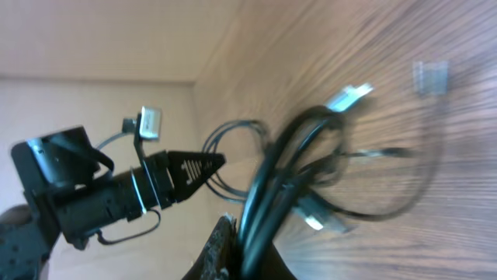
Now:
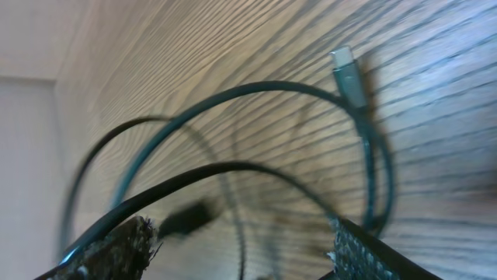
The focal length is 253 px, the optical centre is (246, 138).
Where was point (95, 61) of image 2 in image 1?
[233, 64]
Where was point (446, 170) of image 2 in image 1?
[419, 92]
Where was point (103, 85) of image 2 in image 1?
[239, 79]
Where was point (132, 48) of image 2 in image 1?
[263, 55]
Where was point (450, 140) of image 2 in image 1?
[420, 80]
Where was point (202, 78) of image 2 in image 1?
[311, 68]
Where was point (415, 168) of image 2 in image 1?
[408, 94]
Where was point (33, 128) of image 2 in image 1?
[181, 114]
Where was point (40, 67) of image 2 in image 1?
[190, 72]
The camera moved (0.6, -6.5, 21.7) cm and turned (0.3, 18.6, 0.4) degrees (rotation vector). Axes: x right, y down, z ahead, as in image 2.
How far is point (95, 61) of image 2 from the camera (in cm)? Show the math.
Match in image 1: (233, 64)
Lens distortion: small
Corrected for the turn = (233, 64) rotated by (-0.3, -18.6, -0.4) degrees = (146, 60)
Disparity in x = 146 - 95 = 51 px
Pixels from centre = 146 - 246 = -100 px
Depth = (focal length * move right - pixels from centre * move ahead) / disparity = (253 * 0.6 - (-100) * 21.7) / 51 = (151.8 - (-2170)) / 51 = 2321.8 / 51 = 45.5 cm
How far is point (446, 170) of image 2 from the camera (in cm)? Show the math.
Match in image 1: (419, 92)
Lens distortion: small
Corrected for the turn = (419, 92) rotated by (-0.3, -18.6, -0.4) degrees = (317, 99)
Disparity in x = 317 - 446 = -129 px
Pixels from centre = 317 - 246 = 71 px
Depth = (focal length * move right - pixels from centre * move ahead) / disparity = (253 * 0.6 - 71 * 21.7) / (-129) = (151.8 - 1540.7) / (-129) = -1388.9 / (-129) = 10.8 cm
